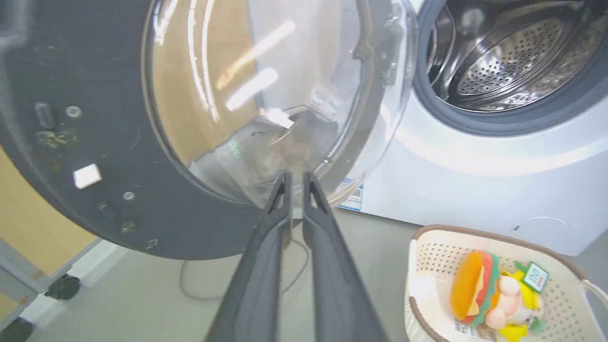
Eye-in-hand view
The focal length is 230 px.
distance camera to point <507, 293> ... 16 in
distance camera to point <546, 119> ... 16 in
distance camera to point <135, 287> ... 24 in
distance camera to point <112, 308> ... 22 in
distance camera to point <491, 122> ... 18 in
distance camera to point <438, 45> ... 27 in
